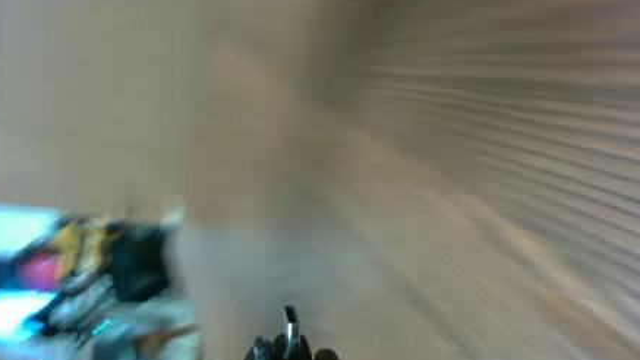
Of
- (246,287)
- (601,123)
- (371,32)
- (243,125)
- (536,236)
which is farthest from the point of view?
(243,125)

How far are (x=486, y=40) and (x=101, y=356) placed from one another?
8.594 feet

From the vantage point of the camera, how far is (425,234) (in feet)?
1.00

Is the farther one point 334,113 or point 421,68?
point 334,113

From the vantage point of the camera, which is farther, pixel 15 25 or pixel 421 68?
pixel 15 25

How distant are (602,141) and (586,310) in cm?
7.6

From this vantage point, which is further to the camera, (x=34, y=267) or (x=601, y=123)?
(x=34, y=267)

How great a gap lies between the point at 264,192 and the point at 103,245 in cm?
295.1

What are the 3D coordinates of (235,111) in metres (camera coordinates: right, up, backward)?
(-0.123, 0.098, -0.686)

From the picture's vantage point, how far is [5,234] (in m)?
3.00

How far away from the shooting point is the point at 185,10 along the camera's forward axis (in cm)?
82.7

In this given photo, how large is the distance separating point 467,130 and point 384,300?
0.13 m

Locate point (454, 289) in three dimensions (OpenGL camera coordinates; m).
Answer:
(0.079, -0.064, -0.277)

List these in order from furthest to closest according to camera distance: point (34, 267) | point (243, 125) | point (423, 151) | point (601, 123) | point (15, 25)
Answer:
1. point (34, 267)
2. point (15, 25)
3. point (243, 125)
4. point (423, 151)
5. point (601, 123)

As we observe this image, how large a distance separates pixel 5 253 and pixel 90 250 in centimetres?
49.3

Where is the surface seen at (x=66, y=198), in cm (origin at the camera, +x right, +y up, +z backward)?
(-45.4, -3.3, -83.4)

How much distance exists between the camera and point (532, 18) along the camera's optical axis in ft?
0.84

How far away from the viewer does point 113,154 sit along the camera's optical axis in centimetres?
84.7

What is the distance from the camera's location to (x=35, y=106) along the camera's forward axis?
30.62 inches

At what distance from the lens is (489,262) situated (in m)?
0.26

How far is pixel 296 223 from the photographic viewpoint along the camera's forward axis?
1.540 ft

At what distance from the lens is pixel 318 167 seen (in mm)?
444

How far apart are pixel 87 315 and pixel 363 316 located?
2.90 meters
